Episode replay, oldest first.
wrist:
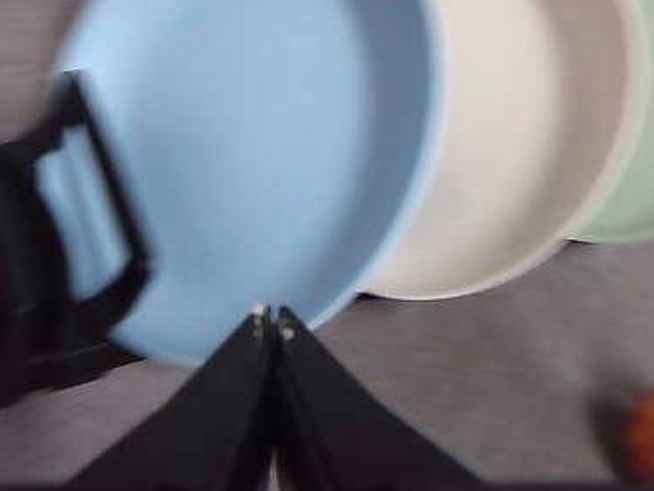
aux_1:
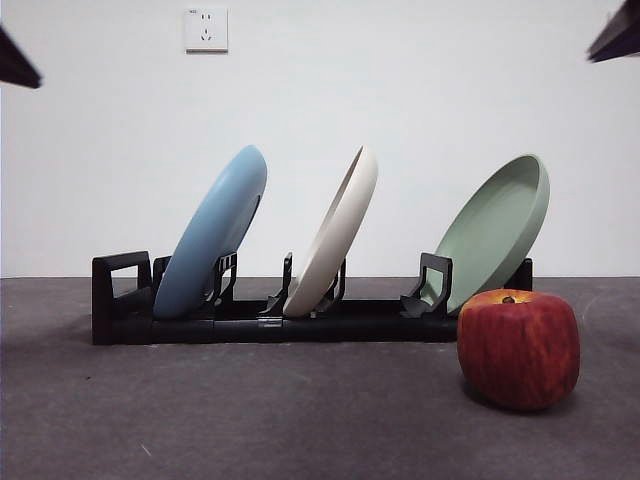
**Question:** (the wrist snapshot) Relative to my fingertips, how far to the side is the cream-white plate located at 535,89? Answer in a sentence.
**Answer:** For the fingers to line up with the cream-white plate located at 535,89, the hand should shift 12.4 cm to the right.

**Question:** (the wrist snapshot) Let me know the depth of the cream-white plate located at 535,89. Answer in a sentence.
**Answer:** In camera coordinates, the cream-white plate located at 535,89 has a depth of 37.3 cm.

